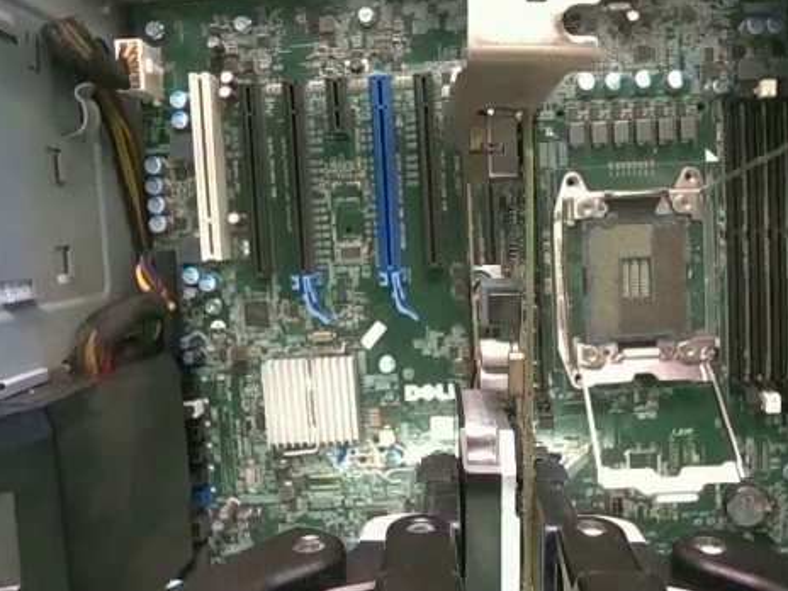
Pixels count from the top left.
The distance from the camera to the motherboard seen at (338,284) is 32 cm.
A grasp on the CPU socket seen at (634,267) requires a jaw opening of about 8 cm.
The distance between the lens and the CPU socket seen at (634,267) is 32 cm.
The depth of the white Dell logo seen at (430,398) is 32 cm.
